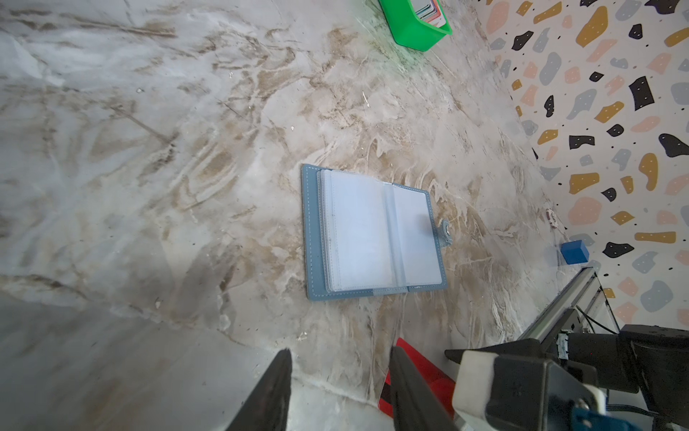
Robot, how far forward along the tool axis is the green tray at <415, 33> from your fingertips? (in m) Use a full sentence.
The remaining forward travel before the fingers are even with the green tray at <415, 33> is 0.342 m.
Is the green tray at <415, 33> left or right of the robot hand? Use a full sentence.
The side of the gripper that the green tray at <415, 33> is on is the right.
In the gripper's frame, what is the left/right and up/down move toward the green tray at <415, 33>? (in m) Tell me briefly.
Shift 0.102 m right and 0.156 m up.
